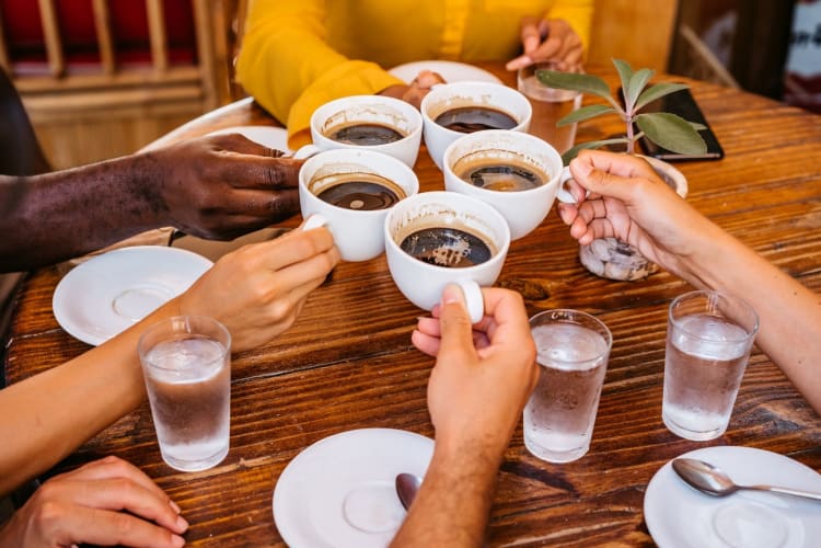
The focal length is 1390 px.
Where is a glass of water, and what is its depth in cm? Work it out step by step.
Position in the image: (188, 389)
Opposite edges: (182, 316), (196, 470)
Span in pixels = sqrt((196 - 182)^2 + (470 - 316)^2) = 155 px
True span ≈ 11.1 cm
Depth = focal length * true span / span in pixels = 1390 * 11.1 / 155 = 99.5 cm
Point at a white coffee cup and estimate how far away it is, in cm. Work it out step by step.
Position in the image: (437, 275)
Opposite edges: (385, 253), (509, 238)
Span in pixels = sqrt((509 - 385)^2 + (253 - 238)^2) = 125 px
True span ≈ 9.5 cm
Depth = focal length * true span / span in pixels = 1390 * 9.5 / 125 = 105.6 cm
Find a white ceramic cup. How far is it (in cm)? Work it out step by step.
Position in the image: (367, 115)
Opposite edges: (311, 125), (421, 126)
Span in pixels = sqrt((421 - 311)^2 + (126 - 125)^2) = 110 px
True span ≈ 9.6 cm
Depth = focal length * true span / span in pixels = 1390 * 9.6 / 110 = 121.3 cm
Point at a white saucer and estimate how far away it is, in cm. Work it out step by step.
Position in the image: (122, 288)
Opposite edges: (55, 317), (203, 257)
Span in pixels = sqrt((203 - 55)^2 + (317 - 257)^2) = 160 px
True span ≈ 13.3 cm
Depth = focal length * true span / span in pixels = 1390 * 13.3 / 160 = 115.5 cm
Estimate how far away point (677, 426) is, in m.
1.05
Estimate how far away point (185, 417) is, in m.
0.98
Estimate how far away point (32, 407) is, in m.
1.01
